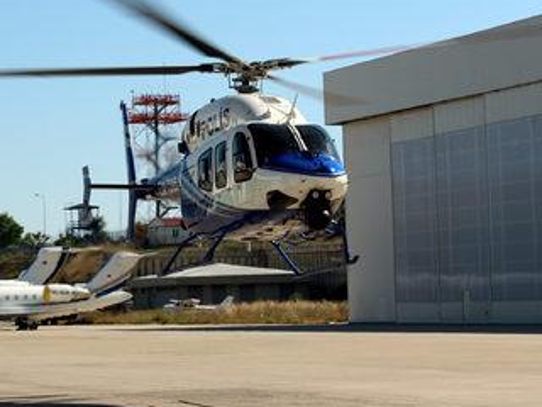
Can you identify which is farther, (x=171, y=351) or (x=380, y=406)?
(x=171, y=351)

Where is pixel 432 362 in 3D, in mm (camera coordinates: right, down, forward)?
(3232, 3169, 28234)

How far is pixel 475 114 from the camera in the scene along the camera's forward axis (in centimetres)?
6166

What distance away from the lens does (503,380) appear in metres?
21.8

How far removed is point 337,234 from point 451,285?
2991 centimetres

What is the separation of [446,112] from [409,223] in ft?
20.3

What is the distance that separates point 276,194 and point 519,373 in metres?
11.4

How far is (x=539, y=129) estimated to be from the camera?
190ft

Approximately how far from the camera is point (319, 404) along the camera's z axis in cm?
1768

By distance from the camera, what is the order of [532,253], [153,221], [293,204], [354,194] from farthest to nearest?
[354,194] > [532,253] > [153,221] > [293,204]

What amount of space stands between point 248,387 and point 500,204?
132 feet

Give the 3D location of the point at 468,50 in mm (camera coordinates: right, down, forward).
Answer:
(8671, -6752, 61608)

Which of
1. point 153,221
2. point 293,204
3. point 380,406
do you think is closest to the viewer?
point 380,406

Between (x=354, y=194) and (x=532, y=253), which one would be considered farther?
(x=354, y=194)

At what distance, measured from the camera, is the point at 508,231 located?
5986cm

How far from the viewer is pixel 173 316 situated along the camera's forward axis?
77819mm

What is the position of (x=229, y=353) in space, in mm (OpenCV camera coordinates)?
(-1020, 3670, 34203)

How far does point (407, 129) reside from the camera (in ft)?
218

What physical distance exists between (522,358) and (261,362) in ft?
17.6

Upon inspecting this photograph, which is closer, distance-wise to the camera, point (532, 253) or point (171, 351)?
point (171, 351)

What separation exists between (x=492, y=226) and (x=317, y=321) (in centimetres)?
1737

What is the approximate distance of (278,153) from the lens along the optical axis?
1329 inches

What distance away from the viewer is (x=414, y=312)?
6741 centimetres
